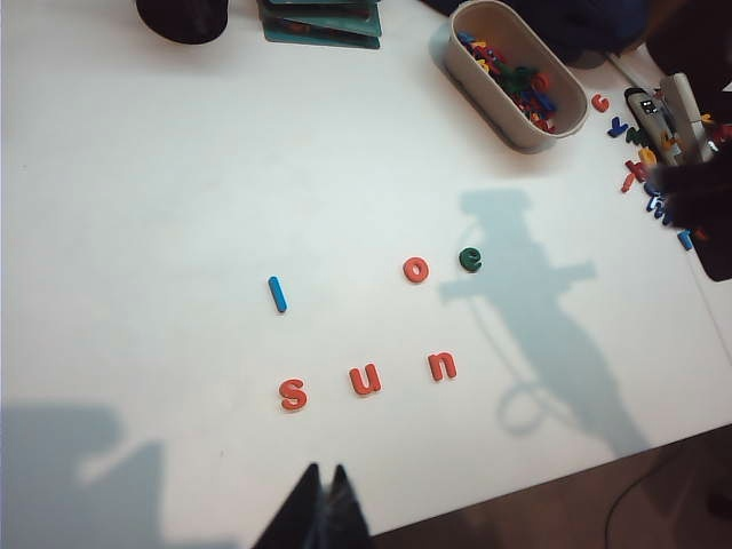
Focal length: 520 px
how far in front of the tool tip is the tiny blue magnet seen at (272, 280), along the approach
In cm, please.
31.8

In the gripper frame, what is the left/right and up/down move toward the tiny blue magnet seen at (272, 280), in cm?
left 8.1, then down 13.7

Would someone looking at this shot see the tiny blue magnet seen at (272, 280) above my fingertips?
yes

